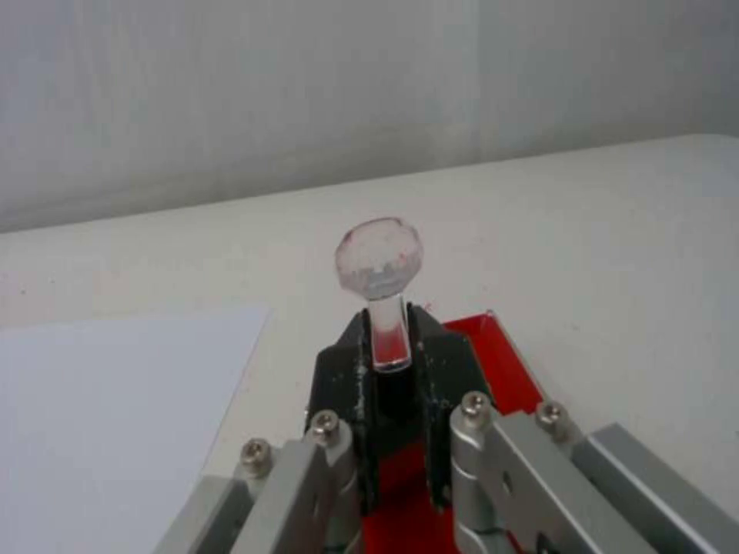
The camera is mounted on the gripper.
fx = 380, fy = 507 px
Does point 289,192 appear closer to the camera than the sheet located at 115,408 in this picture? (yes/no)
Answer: No
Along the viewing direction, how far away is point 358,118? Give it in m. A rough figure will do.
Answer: 0.45m
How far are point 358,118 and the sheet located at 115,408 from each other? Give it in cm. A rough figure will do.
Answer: 34cm
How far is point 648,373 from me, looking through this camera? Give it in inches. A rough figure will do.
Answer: 8in
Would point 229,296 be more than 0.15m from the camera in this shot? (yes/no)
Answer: Yes
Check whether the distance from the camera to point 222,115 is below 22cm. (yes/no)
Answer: No
